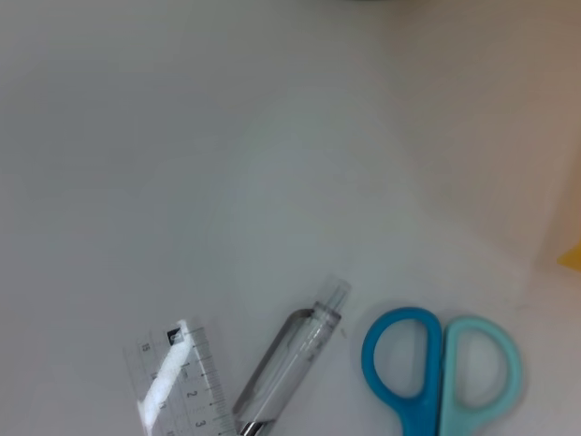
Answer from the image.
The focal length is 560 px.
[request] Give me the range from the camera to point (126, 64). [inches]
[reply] 9.6 inches
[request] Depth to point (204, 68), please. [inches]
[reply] 9.4 inches
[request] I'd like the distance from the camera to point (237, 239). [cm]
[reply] 21.8 centimetres
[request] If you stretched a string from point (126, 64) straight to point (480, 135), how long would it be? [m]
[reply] 0.149 metres
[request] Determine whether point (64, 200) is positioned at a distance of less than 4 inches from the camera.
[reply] no
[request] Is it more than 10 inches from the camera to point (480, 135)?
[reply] no
